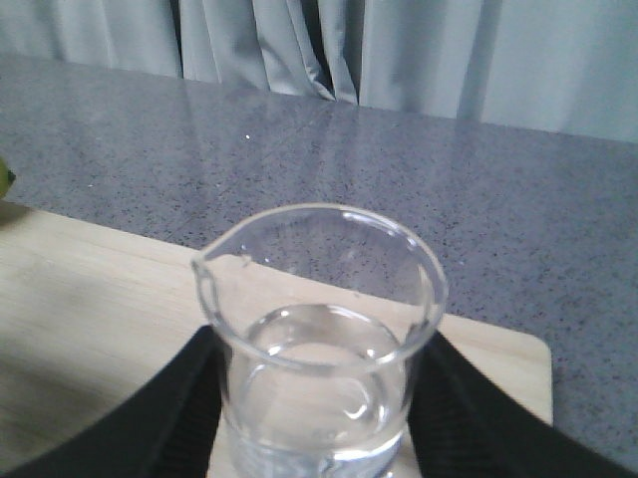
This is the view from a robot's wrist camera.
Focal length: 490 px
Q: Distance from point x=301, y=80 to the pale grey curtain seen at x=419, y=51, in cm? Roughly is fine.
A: 13 centimeters
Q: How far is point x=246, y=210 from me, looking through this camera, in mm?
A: 342 millimeters
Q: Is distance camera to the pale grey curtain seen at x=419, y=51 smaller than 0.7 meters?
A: yep
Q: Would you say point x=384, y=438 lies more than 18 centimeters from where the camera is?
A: nope
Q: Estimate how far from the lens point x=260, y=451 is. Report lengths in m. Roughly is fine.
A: 0.11 meters
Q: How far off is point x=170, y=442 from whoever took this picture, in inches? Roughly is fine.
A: 3 inches
